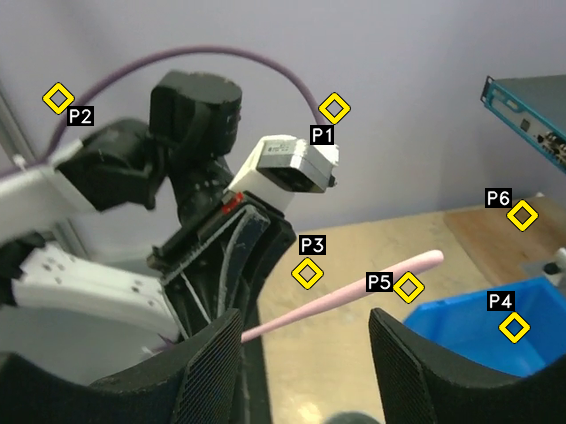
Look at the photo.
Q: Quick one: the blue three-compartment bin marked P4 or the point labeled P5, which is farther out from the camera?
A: The farther one is the point labeled P5.
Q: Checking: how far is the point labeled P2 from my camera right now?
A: Estimated at 24.8 in.
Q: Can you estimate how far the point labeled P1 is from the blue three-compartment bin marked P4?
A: ~18.8 in
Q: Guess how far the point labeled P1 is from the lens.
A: Approximately 27.1 in.
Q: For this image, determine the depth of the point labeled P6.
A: The depth is 31.2 in.
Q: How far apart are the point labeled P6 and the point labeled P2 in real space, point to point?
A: ~35.7 in
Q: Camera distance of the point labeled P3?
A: That's 28.7 in.
